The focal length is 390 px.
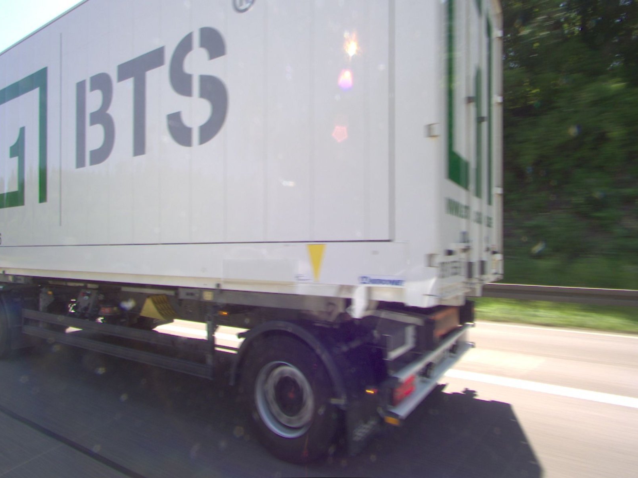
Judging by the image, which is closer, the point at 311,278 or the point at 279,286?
the point at 311,278

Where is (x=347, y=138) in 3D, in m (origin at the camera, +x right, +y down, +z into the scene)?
(0.18, -0.61, 2.48)

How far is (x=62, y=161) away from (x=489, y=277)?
4524 mm

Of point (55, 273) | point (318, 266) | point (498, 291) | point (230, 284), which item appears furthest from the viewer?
point (55, 273)

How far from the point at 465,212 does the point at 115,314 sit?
3.89 m

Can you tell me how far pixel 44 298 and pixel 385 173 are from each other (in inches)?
190

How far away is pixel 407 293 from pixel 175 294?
289 centimetres

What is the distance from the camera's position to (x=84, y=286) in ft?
17.3

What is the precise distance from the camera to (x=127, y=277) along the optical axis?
381 cm

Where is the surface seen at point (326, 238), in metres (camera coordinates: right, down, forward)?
(0.05, 0.00, 2.55)

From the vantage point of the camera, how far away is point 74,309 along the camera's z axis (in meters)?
4.45

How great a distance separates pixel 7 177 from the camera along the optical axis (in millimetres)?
5192

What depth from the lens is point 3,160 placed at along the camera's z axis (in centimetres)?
525

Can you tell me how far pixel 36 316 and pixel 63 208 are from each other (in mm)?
1517

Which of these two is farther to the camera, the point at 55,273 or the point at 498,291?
the point at 55,273

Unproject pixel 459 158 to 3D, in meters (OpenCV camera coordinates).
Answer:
(0.76, -0.42, 2.12)

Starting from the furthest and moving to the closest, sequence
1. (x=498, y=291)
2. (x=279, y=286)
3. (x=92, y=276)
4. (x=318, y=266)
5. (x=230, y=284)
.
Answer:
(x=92, y=276)
(x=230, y=284)
(x=279, y=286)
(x=318, y=266)
(x=498, y=291)

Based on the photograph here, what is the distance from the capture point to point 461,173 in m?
2.11

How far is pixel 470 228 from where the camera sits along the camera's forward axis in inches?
81.4

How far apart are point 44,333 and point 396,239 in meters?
4.77

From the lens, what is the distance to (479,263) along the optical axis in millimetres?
2035

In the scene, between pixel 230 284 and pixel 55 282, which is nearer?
pixel 230 284

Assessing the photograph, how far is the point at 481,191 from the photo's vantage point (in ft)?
6.71
